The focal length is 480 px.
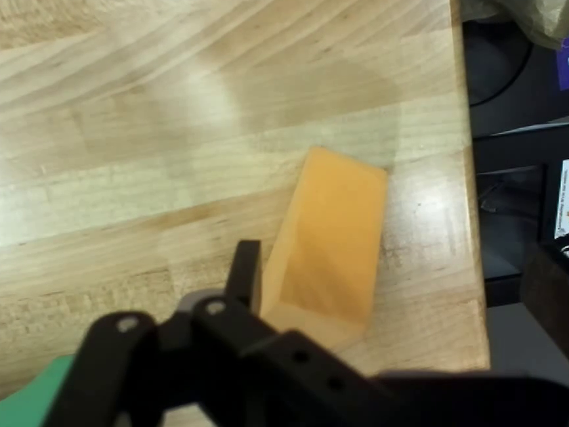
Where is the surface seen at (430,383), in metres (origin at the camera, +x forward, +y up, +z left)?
(0.092, -0.033, -0.028)

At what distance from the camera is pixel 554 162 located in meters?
0.719

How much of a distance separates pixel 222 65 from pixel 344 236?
8.9 centimetres

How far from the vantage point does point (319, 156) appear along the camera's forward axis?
213 mm

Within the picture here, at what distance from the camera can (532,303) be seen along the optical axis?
15.2 centimetres

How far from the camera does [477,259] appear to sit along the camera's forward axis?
237 mm

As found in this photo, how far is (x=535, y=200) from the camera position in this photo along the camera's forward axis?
780 mm

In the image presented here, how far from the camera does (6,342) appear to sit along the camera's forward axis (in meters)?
0.239

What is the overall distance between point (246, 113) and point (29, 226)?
0.111 metres

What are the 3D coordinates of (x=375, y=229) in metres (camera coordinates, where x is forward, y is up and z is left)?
(0.202, -0.007, -0.039)

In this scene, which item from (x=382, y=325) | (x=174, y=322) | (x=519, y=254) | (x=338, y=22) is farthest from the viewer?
(x=519, y=254)

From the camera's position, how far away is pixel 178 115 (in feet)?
0.696

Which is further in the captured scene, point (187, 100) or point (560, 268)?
point (187, 100)

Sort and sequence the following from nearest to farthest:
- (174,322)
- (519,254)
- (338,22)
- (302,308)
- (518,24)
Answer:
1. (174,322)
2. (302,308)
3. (338,22)
4. (518,24)
5. (519,254)

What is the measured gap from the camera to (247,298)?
0.124m

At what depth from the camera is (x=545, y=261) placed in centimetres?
14.4

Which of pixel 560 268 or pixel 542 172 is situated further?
pixel 542 172

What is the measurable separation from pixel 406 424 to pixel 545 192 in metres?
0.779

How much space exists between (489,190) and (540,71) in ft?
0.909

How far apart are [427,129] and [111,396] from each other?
177 millimetres

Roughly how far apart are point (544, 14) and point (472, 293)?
1.816 feet

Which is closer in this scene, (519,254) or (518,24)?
(518,24)

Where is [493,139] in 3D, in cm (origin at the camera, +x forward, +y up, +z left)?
(71.1, 11.1, -31.5)
